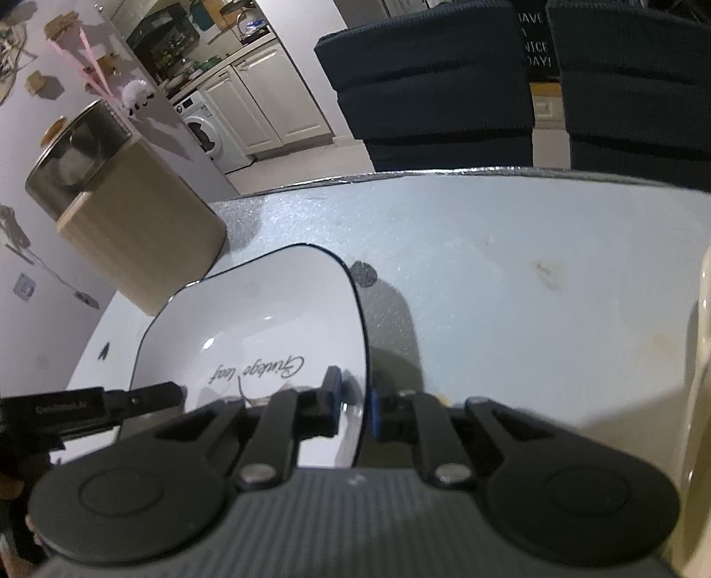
**Length of the straight line joining point (587, 251) and point (302, 23)? (in cm) Format: JSON**
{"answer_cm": 190}

**I'd like the distance from the camera to point (375, 500). (in cm) Format: JSON**
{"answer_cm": 5}

**Camera-to-point (271, 365) range? (in cm) Format: JSON**
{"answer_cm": 19}

**How far is point (366, 225) from where the picture was taken? (in cm) Format: JSON**
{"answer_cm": 28}

**How much distance lies between point (271, 365) and point (366, 225), point to point? (in cm) Format: JSON**
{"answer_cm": 15}

